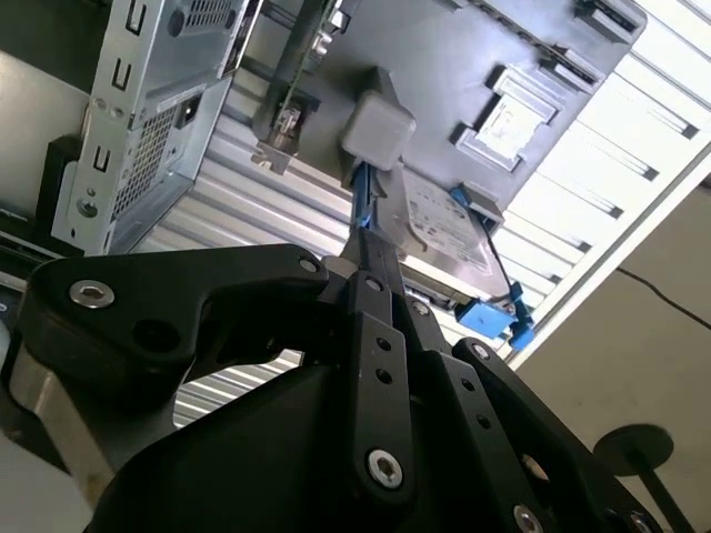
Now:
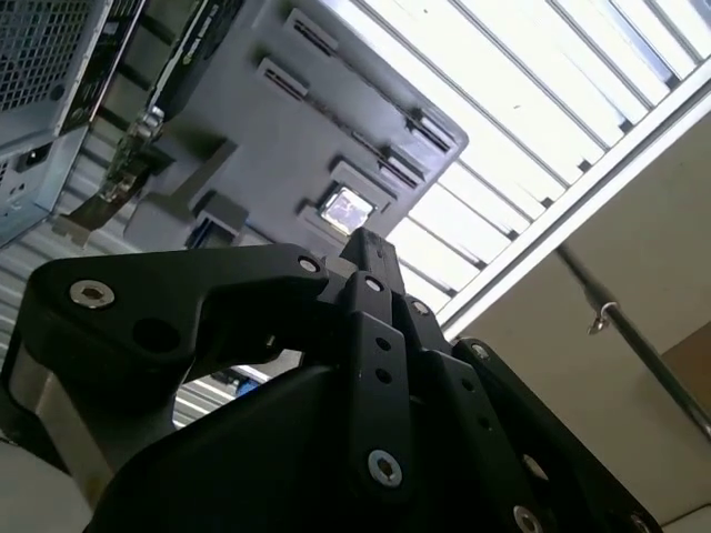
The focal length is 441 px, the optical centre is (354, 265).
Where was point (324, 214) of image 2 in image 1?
[486, 135]
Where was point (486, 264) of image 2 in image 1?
[657, 173]
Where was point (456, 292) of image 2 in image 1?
[622, 211]
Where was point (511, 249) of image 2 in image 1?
[686, 151]
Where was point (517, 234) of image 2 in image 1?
[696, 131]
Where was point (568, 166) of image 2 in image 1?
out of view
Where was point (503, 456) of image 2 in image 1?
on the gripper
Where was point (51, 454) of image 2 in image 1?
on the gripper
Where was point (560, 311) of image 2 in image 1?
[650, 265]
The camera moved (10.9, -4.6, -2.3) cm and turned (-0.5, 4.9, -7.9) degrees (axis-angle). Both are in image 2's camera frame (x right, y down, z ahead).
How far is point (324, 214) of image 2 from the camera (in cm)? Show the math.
Match in image 1: (486, 135)
Lens distortion: small
Without the rotation = (486, 135) rotated by (0.5, -4.9, 7.9) degrees = (463, 150)
Disparity in x = 463 − 324 = 139 px
Pixels from centre = 463 − 354 = 109 px
Depth = (focal length × move right − pixels from centre × move ahead) ÷ disparity = (441 × 10.9 − 109 × (-2.3)) ÷ 139 = (4806.9 − (-250.7)) ÷ 139 = 5057.6 ÷ 139 = 36.4 cm
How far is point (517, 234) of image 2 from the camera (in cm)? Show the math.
Match in image 1: (696, 131)
Lens distortion: small
Without the rotation = (696, 131) rotated by (0.5, -4.9, 7.9) degrees = (654, 178)
Disparity in x = 654 − 517 = 137 px
Pixels from centre = 654 − 354 = 300 px
Depth = (focal length × move right − pixels from centre × move ahead) ÷ disparity = (441 × 10.9 − 300 × (-2.3)) ÷ 137 = (4806.9 − (-690)) ÷ 137 = 5496.9 ÷ 137 = 40.1 cm
